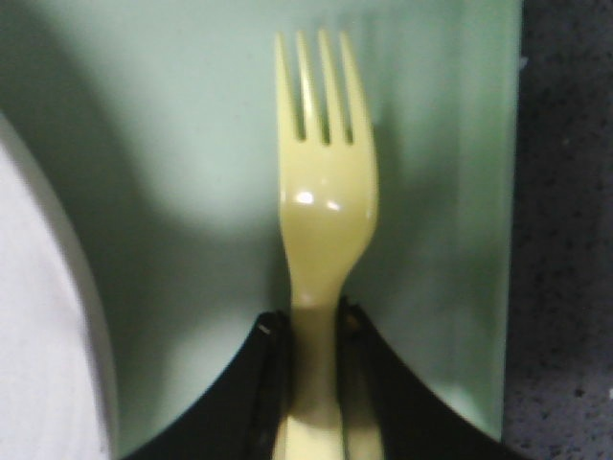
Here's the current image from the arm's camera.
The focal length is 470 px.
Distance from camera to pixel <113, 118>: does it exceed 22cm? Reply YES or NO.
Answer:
NO
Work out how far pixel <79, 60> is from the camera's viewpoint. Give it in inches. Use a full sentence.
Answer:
The distance from the camera to pixel <79, 60> is 4.7in.
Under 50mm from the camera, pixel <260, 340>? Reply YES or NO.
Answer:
NO
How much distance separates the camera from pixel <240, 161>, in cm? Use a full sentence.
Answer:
In camera coordinates, pixel <240, 161> has a depth of 12.0cm.
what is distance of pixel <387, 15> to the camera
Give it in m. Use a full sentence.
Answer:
The camera is separated from pixel <387, 15> by 0.112m.
